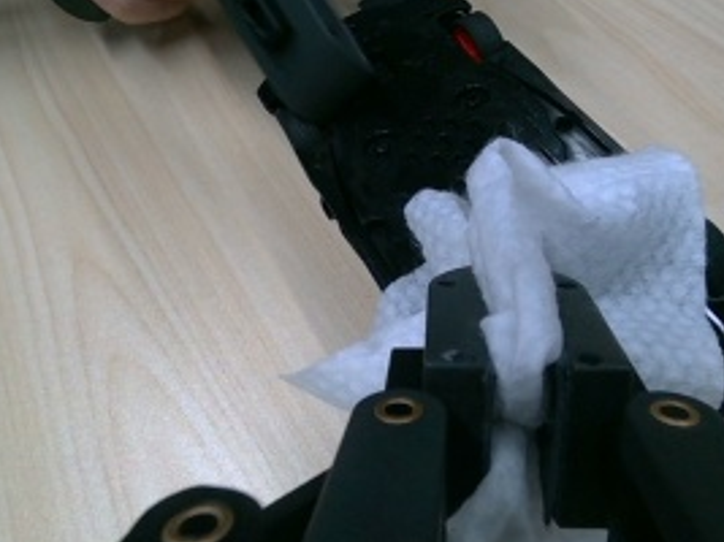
Could you figure out which of the spot at pixel (207, 182) and the spot at pixel (63, 375) is farther away?

The spot at pixel (207, 182).

The crumpled white wipe at (587, 234) closer than 18 cm to the lens? (yes/no)

Yes.

Work out whether the mouse at (437, 98) or the spot at pixel (660, 399) is the more distant one.

The mouse at (437, 98).

Tell me the distance between the camera and the spot at pixel (47, 367).

17.0 cm.

